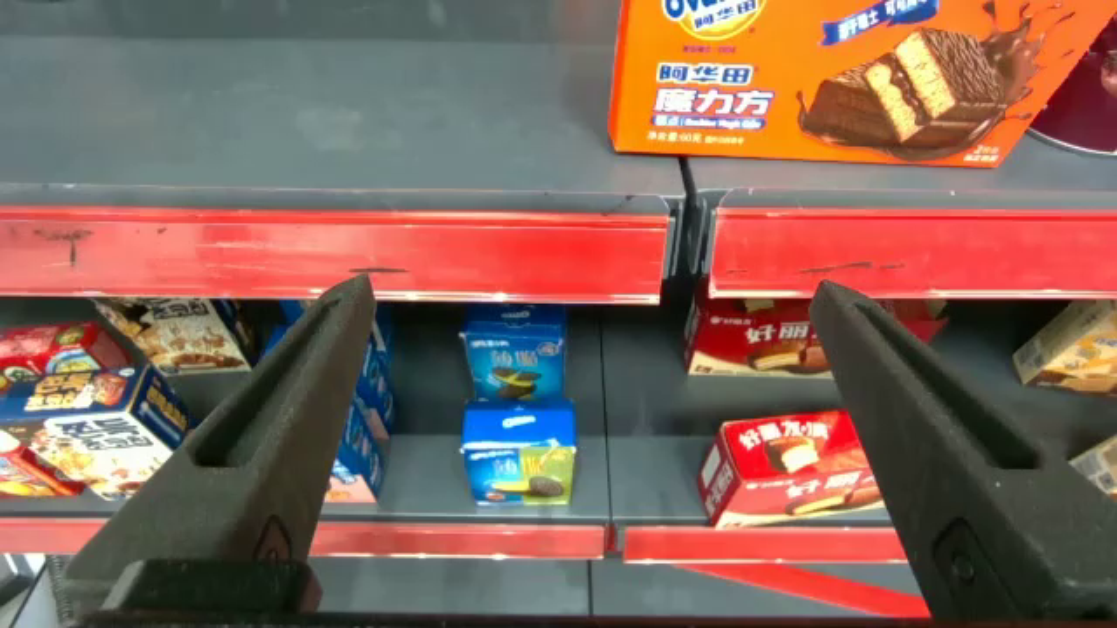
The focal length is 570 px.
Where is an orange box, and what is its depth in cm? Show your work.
Pixel: (821, 79)
Opposite edges: (613, 83), (1060, 83)
Span in pixels = 1060 - 613 = 447 px
Actual span ≈ 17.4 cm
Depth = focal length × actual span / span in pixels = 570 × 17.4 / 447 = 22.2 cm
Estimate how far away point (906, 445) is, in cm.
9.0
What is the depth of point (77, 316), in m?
0.60
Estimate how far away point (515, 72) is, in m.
0.31
